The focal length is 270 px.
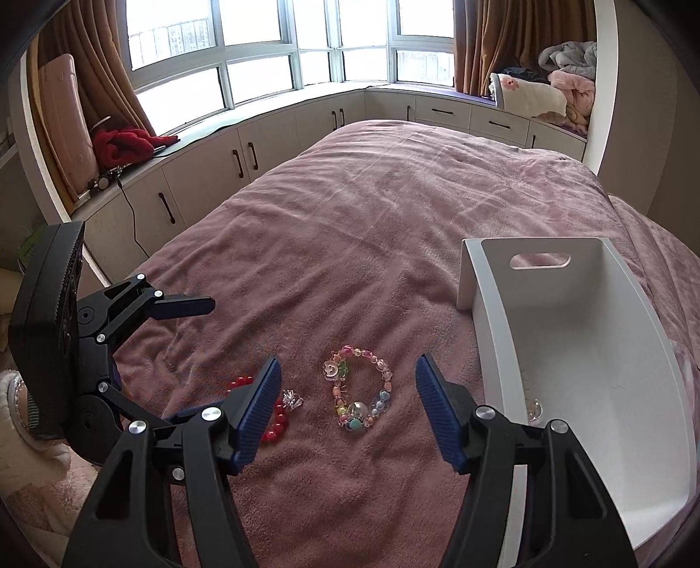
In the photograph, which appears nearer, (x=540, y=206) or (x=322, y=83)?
(x=540, y=206)

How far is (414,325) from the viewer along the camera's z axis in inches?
11.02

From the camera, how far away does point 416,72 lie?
1.649m

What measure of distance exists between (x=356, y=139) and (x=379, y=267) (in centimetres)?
48.5

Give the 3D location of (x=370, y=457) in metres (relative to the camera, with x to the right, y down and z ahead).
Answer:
(0.018, 0.143, 0.198)

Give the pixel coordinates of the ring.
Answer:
(291, 399)

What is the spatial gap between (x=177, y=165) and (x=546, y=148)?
1.816 m

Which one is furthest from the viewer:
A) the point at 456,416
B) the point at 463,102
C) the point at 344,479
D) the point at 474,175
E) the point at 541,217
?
the point at 463,102

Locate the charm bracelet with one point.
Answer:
(358, 387)

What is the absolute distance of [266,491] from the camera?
0.180 metres

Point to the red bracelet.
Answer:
(276, 426)

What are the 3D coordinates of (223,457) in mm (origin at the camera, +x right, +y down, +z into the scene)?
(-37, 49, 61)

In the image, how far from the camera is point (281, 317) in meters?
0.301

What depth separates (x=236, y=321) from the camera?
0.297 meters

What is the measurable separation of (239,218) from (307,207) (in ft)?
0.416

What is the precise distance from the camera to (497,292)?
183 millimetres

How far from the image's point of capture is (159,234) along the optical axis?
2.488 ft

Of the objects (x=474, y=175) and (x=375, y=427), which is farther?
(x=474, y=175)

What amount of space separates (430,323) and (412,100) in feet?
5.441

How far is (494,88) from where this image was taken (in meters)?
1.015
